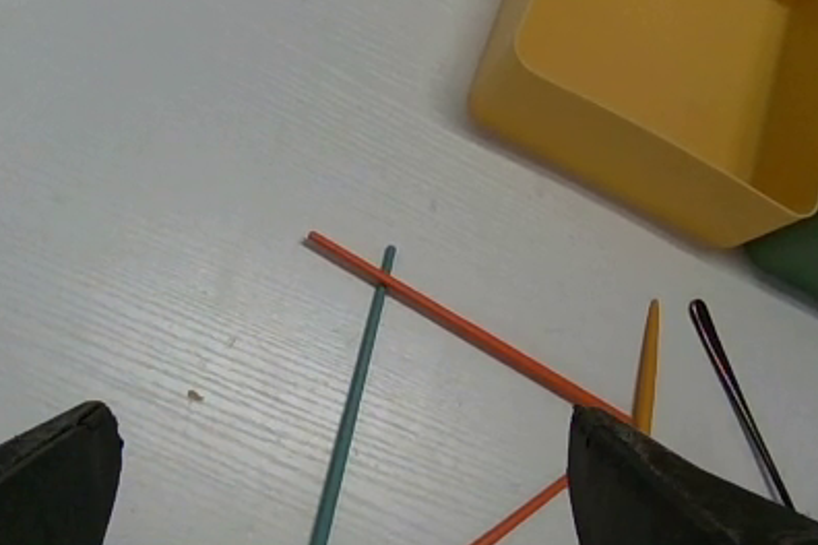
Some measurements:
1. right of the claw: the orange-red chopstick near (327, 246)? Yes or no?
No
2. Along the tool's pointing axis, how far past the tip is the orange-red chopstick near (327, 246), in centimeters? Number only.
19.3
